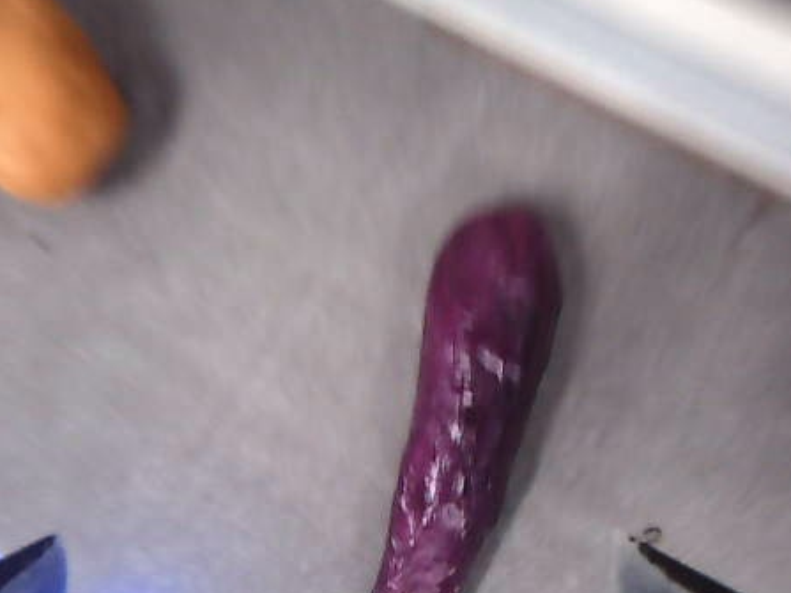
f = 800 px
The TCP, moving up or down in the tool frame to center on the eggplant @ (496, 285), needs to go 1.7 cm up.
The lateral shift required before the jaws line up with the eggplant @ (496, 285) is 4.5 cm to the right.
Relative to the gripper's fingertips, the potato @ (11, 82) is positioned 10.8 cm to the left, 7.5 cm up and 16.2 cm forward.
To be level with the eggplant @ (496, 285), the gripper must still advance 12.7 cm.
